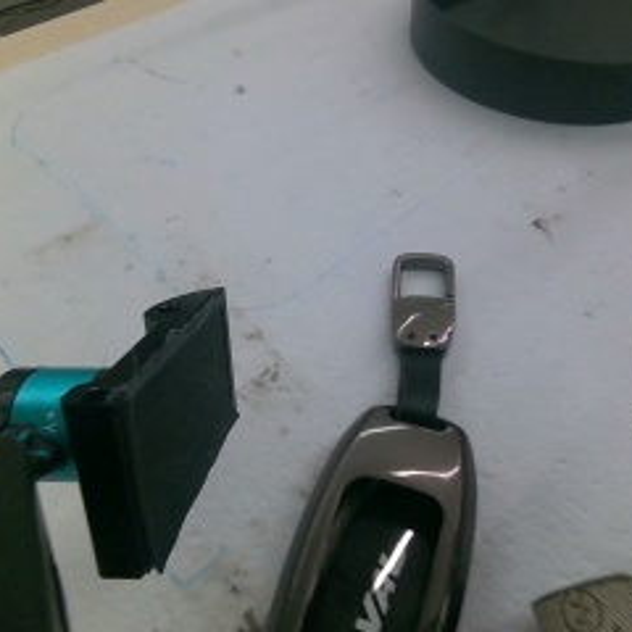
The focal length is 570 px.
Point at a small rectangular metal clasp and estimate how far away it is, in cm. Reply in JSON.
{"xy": [422, 314], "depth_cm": 18.4}
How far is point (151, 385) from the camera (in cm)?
7.6
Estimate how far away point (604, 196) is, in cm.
23.2
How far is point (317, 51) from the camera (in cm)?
29.1
